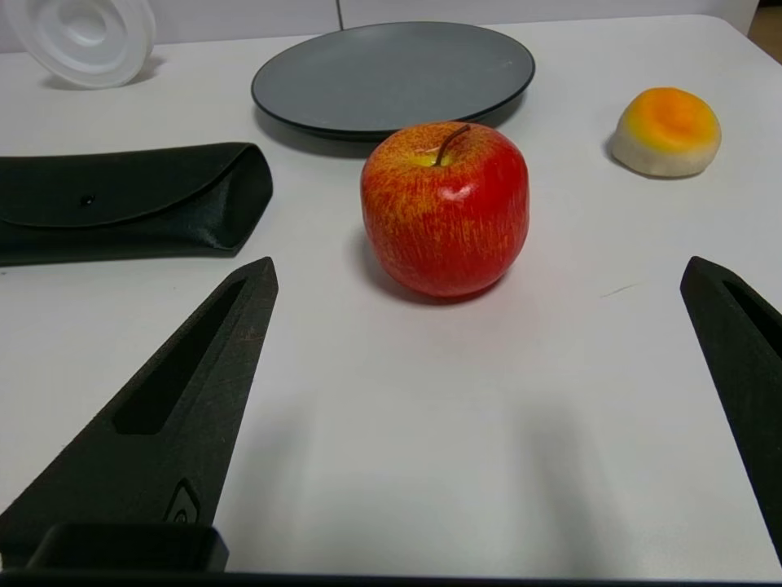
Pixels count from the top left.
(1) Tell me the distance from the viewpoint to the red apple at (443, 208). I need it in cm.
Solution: 21.9cm or so.
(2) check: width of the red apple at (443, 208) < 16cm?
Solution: yes
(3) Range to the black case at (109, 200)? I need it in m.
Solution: Around 0.297m.
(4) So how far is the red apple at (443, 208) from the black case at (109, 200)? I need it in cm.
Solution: 20.3cm
